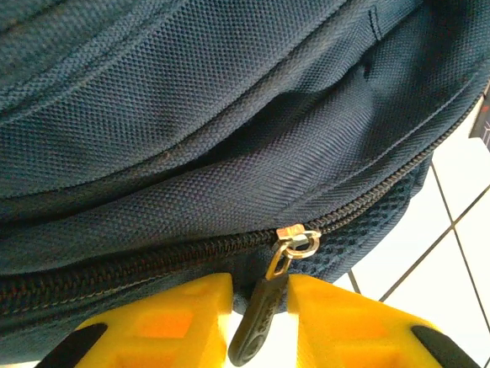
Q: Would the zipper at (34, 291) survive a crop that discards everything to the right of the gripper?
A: yes
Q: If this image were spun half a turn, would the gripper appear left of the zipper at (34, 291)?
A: yes
